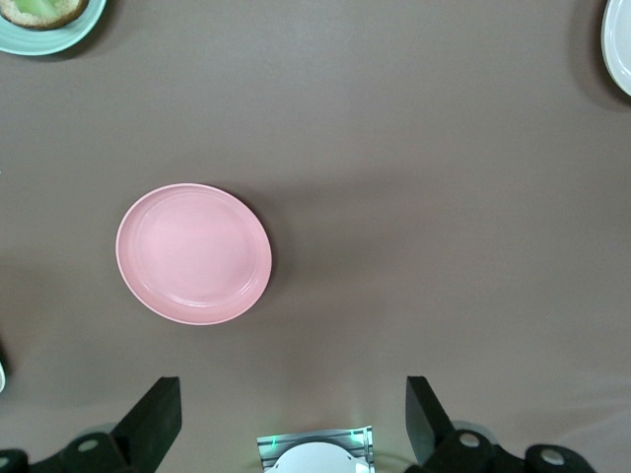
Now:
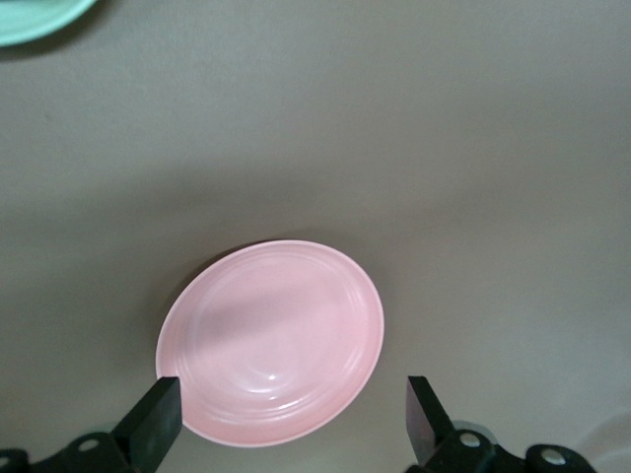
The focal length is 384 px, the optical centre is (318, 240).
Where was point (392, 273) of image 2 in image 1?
[291, 225]
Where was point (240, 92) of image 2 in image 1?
[179, 85]
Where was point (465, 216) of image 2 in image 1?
[356, 191]
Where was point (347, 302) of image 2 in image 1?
[252, 238]
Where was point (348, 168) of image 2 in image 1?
[255, 142]
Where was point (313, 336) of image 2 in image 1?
[227, 258]
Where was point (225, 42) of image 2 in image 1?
[170, 53]
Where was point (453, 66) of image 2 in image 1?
[341, 74]
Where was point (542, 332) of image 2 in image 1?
[441, 306]
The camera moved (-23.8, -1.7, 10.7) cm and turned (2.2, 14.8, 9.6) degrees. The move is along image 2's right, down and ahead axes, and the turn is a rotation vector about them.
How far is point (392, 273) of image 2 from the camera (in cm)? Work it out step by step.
Same point in image 1: (291, 225)
Lens distortion: small
Corrected for the turn = (291, 225) rotated by (-2.2, -14.8, -9.6) degrees = (187, 253)
Shift in x = 187 - 392 = -205 px
Pixels from centre = 187 - 318 = -131 px
Depth = (focal length * move right - pixels from centre * move ahead) / shift = (384 * (-23.8) - (-131) * 10.7) / (-205) = (-9139.2 - (-1401.7)) / (-205) = -7737.5 / (-205) = 37.7 cm
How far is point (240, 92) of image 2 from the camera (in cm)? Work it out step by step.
Same point in image 1: (179, 85)
Lens distortion: small
Corrected for the turn = (179, 85) rotated by (-2.2, -14.8, -9.6) degrees = (28, 118)
Shift in x = 28 - 240 = -212 px
Pixels from centre = 28 - 318 = -290 px
Depth = (focal length * move right - pixels from centre * move ahead) / shift = (384 * (-23.8) - (-290) * 10.7) / (-212) = (-9139.2 - (-3103)) / (-212) = -6036.2 / (-212) = 28.5 cm
